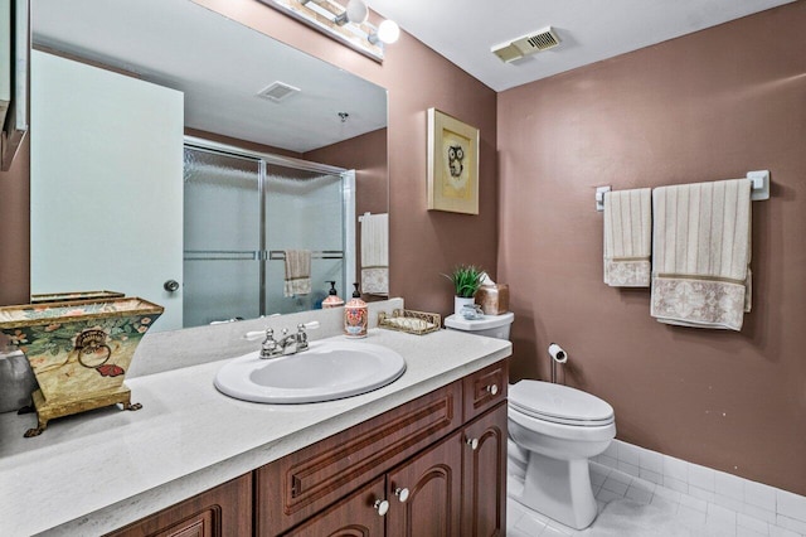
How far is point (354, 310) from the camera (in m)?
1.488
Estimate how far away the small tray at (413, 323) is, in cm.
165.2
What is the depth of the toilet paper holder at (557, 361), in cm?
218.8
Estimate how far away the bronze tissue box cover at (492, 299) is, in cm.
210.7
